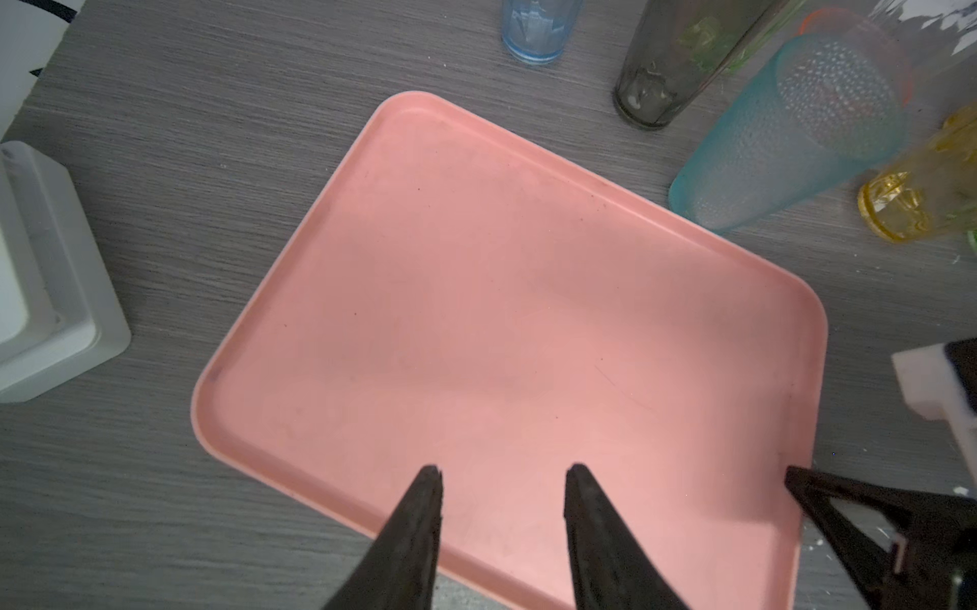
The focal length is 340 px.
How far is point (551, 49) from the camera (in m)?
0.30
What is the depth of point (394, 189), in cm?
25.9
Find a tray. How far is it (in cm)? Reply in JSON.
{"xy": [490, 321], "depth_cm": 24.4}
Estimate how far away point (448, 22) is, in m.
0.31
